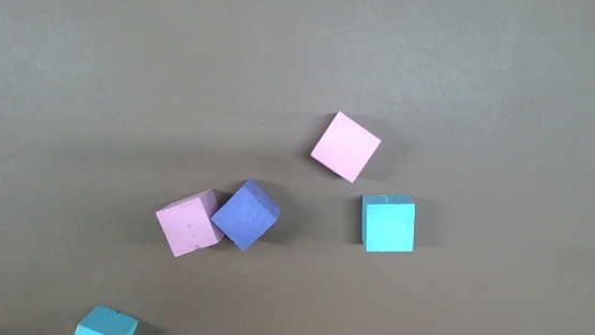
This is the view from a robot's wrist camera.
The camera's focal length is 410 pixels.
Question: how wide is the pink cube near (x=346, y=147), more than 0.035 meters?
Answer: Yes.

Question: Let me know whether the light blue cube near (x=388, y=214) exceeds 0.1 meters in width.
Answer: No.

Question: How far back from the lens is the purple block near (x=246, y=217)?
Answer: Roughly 0.505 meters from the viewpoint.

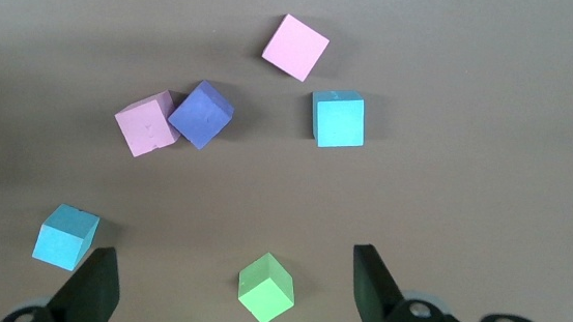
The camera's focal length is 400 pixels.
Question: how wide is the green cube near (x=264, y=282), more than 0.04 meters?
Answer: Yes.

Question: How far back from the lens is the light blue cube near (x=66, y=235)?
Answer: Roughly 0.559 meters from the viewpoint.

